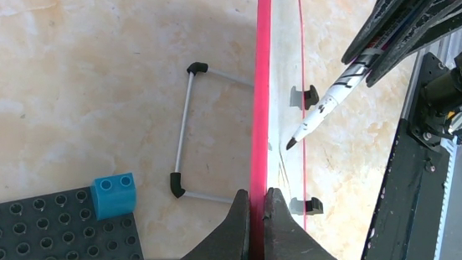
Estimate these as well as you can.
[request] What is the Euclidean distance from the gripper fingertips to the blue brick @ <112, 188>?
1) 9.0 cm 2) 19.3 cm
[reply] 2
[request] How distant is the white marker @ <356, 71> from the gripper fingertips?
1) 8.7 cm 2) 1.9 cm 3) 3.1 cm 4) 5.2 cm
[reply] 1
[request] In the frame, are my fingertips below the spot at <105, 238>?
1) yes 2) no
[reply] 2
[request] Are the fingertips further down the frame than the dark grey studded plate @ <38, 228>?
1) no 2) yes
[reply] 1
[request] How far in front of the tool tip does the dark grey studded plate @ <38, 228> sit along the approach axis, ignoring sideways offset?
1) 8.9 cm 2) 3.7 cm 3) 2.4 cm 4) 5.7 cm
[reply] 4
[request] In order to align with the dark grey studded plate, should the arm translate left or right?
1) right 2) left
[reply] 2
